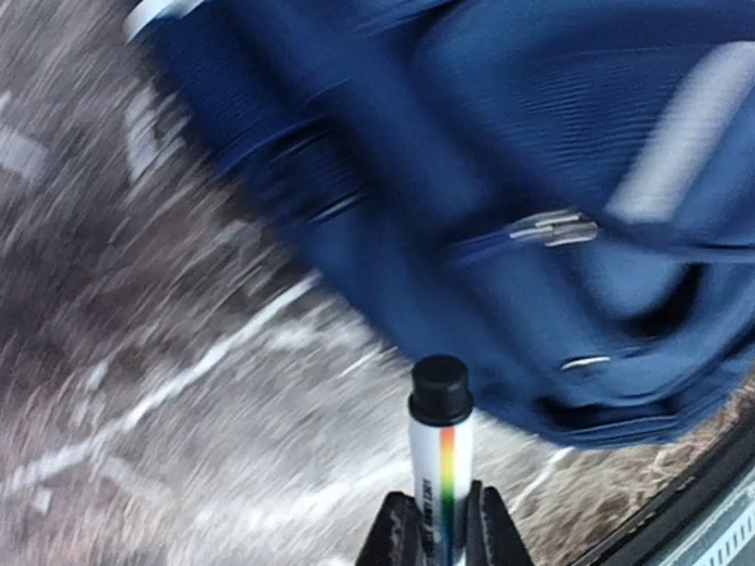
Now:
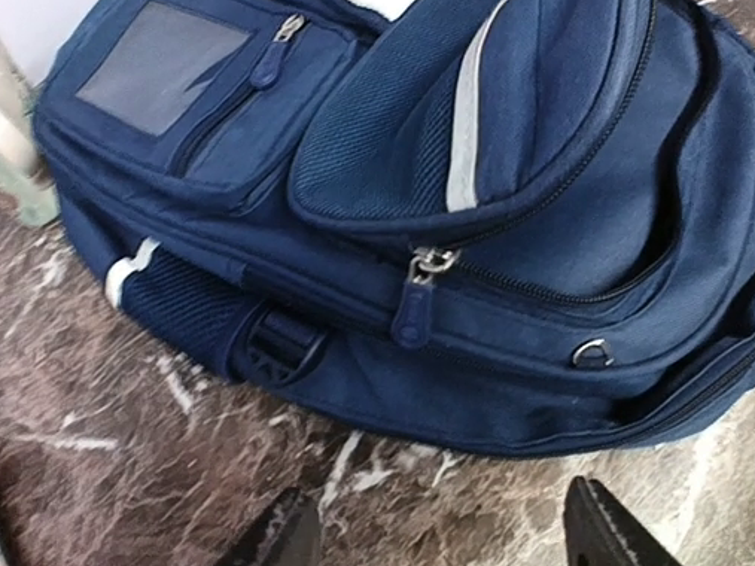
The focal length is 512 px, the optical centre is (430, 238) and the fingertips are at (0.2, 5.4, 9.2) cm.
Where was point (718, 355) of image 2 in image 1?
[643, 417]
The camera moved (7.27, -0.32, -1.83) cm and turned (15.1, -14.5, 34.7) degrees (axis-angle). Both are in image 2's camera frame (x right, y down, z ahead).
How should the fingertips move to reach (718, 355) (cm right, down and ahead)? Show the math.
Same point in image 1: (643, 417)
Lens distortion: significant, but it mostly cancels in the depth
Corrected for the turn = (643, 417) rotated by (-15.1, 14.5, -34.7) degrees = (984, 373)
Disparity in x = 984 − 718 = 266 px
Pixels from centre = 984 − 430 = 554 px
Depth = (focal length × move right − pixels from centre × move ahead) ÷ disparity = (512 × 7.27 − 554 × (-1.83)) ÷ 266 = (3722.24 − (-1013.82)) ÷ 266 = 4736.06 ÷ 266 = 17.8 cm
Right of the camera ≈ 11.5 cm
Down from the camera ≈ 4.6 cm
Offset = (right, down, depth) − fingertips = (11.5, 4.6, 17.8) − (0.2, 5.4, 9.2) = (11.3, -0.8, 8.6) cm
If I closed now, would that point be between the fingertips? no
